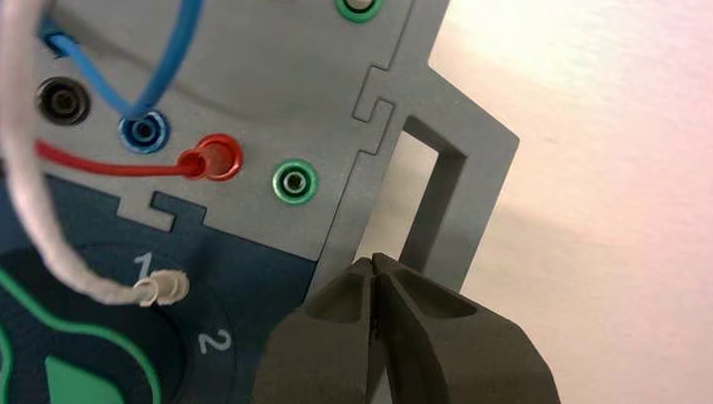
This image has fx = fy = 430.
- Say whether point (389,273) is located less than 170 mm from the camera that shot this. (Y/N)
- Y
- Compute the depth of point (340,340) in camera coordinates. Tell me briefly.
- Roughly 79 mm from the viewpoint.
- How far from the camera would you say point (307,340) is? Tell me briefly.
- Roughly 79 mm.
